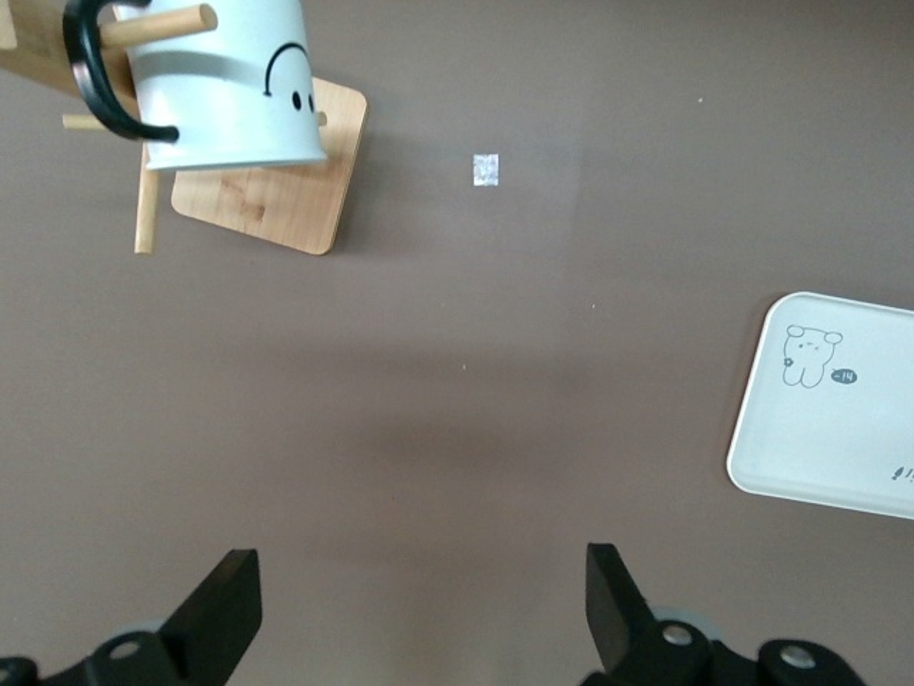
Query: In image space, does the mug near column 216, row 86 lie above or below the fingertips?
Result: The mug near column 216, row 86 appears above the fingertips in the image.
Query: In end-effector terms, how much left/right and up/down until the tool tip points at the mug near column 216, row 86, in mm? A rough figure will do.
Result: Just 105 millimeters to the left and 177 millimeters up.
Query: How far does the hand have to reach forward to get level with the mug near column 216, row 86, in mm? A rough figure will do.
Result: 109 millimeters forward.
